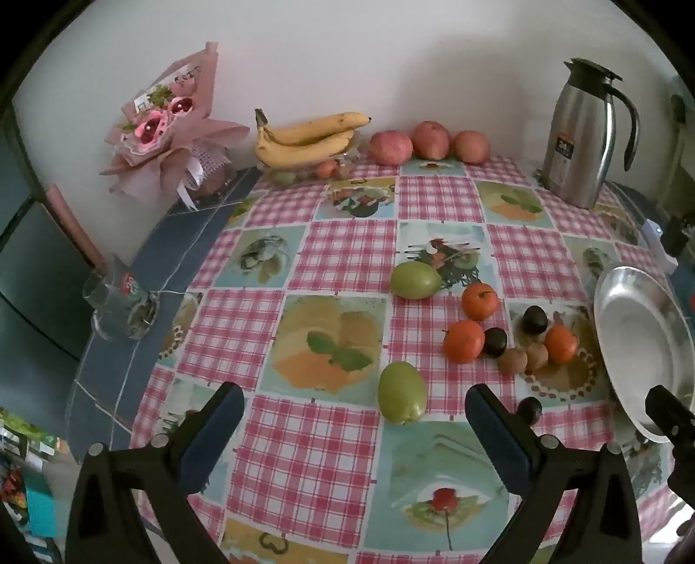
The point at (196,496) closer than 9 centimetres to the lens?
No.
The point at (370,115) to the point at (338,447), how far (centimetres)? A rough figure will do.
56 centimetres.
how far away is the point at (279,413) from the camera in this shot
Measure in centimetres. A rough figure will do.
23 centimetres.
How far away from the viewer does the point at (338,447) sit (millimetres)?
204 millimetres.
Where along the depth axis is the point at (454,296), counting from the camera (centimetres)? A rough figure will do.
27 centimetres.
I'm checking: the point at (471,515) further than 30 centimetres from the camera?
No.
